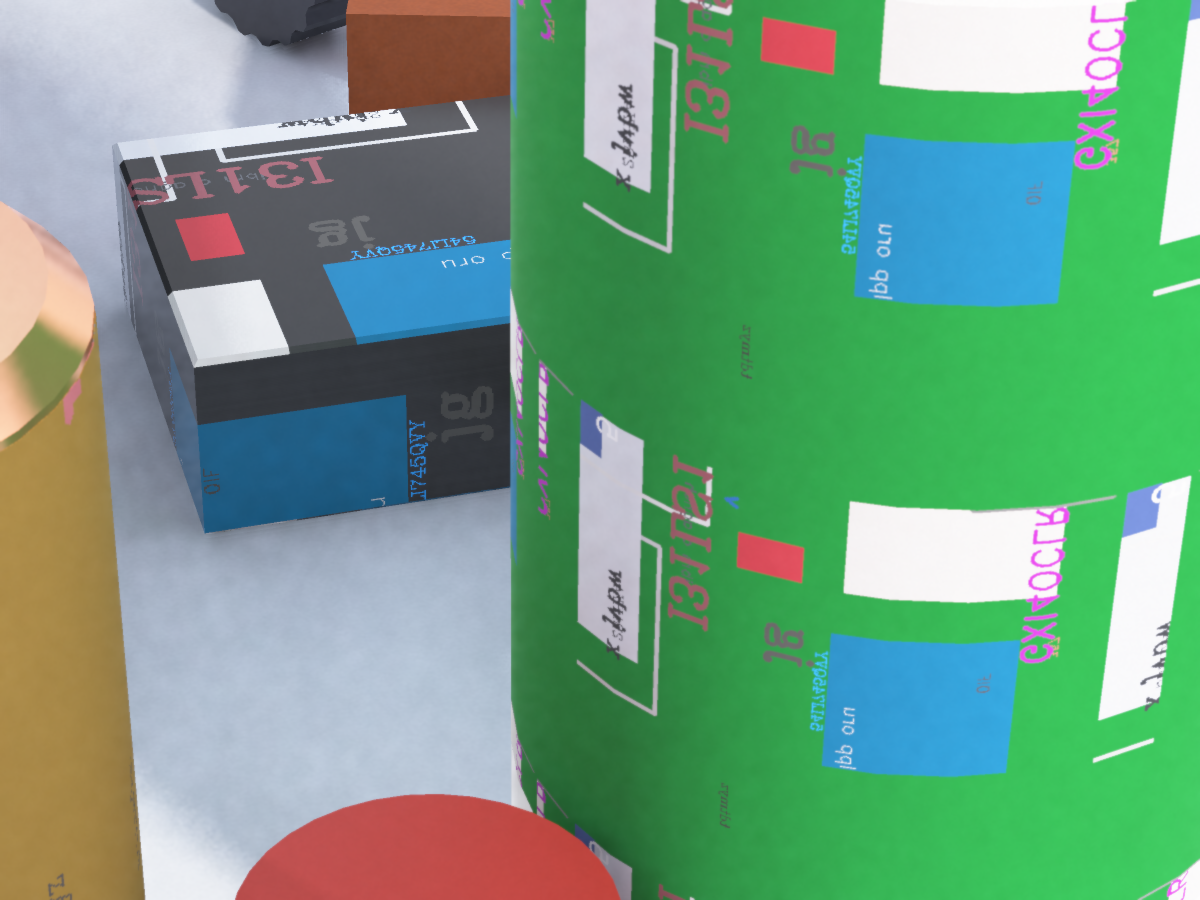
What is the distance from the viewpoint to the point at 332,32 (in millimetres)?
623

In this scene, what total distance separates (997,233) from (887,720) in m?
0.057

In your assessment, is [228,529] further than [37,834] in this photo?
Yes

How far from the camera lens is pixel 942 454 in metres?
0.298

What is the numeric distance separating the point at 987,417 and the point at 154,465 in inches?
8.75

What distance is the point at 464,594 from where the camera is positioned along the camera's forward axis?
46.3cm

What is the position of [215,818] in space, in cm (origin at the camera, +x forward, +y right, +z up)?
(41.9, -5.2, -4.9)

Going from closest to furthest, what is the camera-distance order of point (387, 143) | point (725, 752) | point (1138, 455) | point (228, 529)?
point (1138, 455) → point (725, 752) → point (228, 529) → point (387, 143)

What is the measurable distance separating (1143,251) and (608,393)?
0.056 m

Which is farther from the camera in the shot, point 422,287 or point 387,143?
point 387,143

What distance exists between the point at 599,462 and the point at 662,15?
0.174 feet

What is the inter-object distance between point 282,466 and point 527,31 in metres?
0.174

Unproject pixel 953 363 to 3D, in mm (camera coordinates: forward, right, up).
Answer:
(292, 33, 8)

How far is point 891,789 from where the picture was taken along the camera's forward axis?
320 mm

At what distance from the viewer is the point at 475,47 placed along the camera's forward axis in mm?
540

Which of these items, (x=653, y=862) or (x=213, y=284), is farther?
(x=213, y=284)

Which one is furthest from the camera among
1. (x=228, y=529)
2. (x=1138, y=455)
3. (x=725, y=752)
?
(x=228, y=529)

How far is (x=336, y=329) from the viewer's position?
46.6cm

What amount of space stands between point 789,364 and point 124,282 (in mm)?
252

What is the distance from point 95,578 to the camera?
0.303m

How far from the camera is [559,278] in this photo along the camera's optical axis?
1.030 feet

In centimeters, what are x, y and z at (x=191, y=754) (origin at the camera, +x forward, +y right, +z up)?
(43.0, -5.6, -4.2)

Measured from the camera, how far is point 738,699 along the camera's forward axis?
0.320 metres
